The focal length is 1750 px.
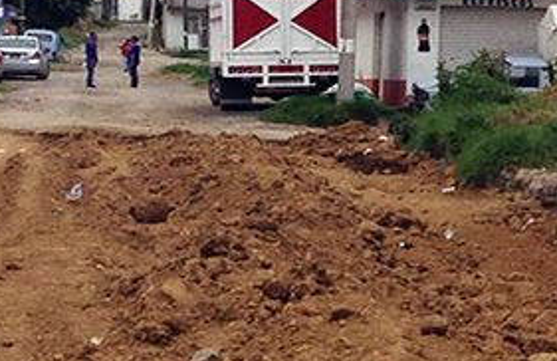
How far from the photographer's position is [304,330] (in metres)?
9.89

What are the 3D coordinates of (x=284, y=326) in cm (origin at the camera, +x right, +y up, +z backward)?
(4, -84, -1012)

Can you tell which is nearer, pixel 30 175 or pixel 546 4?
pixel 30 175

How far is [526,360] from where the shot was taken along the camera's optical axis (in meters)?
9.54

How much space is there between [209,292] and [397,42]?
30.5m

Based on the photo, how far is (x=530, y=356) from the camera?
9.74 meters

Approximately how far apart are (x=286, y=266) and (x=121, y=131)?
1626 cm

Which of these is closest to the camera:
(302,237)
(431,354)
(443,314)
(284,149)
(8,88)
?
(431,354)

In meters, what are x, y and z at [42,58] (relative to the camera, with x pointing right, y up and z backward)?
(-7.38, 3.83, -54.82)

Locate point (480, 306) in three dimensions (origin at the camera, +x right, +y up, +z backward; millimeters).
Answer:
(1323, -826, -11562)

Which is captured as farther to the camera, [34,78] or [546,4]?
[34,78]

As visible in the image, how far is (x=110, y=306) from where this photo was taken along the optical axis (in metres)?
11.6

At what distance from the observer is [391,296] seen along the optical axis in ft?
37.5

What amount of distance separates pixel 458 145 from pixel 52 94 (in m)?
23.3

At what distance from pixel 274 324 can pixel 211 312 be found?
0.67 m

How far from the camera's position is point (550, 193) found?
17.6 metres

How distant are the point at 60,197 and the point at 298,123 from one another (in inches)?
637

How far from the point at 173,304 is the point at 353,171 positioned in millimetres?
12913

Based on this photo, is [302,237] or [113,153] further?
[113,153]

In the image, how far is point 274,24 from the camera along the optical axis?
121 ft

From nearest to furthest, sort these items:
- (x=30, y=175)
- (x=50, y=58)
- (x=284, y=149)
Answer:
(x=30, y=175) < (x=284, y=149) < (x=50, y=58)

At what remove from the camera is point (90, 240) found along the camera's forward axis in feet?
48.4

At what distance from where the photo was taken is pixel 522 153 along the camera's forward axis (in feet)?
67.2
